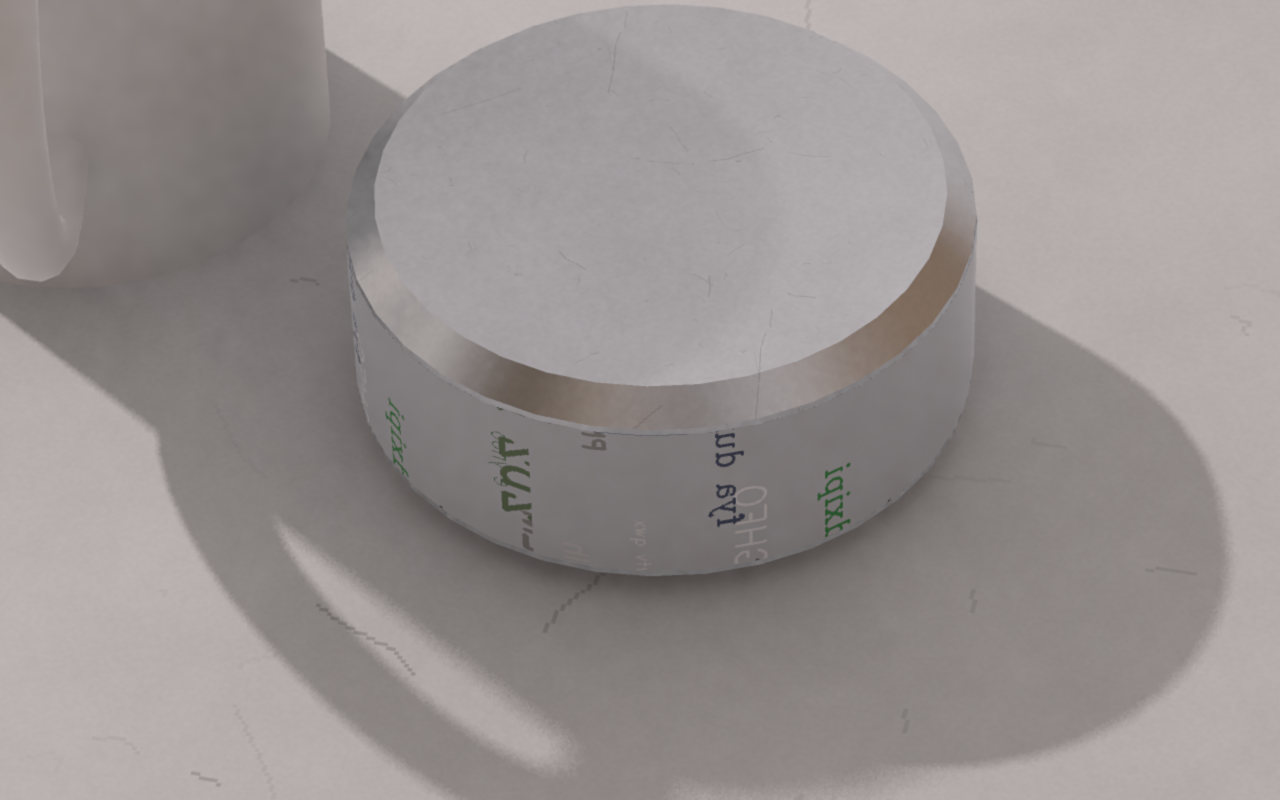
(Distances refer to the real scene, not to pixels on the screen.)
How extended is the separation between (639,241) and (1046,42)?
106 mm

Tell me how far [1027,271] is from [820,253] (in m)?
0.057

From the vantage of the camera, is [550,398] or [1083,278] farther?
[1083,278]

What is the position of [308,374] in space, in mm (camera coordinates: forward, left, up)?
(781, 46, 4)

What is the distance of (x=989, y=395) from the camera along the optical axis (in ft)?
2.542

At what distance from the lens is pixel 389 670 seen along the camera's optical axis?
29.13 inches

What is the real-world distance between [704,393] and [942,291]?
0.038 metres

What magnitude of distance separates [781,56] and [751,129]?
0.052 ft

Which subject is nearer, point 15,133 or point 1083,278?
point 15,133

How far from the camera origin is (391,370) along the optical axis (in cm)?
74.7

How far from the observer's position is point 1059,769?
2.377 ft

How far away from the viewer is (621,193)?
754mm

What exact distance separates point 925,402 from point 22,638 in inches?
4.88

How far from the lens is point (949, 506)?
0.759 m

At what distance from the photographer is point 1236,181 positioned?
80.6 cm

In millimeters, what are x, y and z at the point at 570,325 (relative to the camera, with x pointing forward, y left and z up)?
(736, 9, 10)

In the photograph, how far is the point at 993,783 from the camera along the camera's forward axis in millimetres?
723

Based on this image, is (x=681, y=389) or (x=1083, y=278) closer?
(x=681, y=389)

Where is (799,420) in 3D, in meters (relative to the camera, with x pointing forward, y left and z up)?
(0.731, -0.021, -0.003)

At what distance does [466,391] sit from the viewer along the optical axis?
2.408 feet
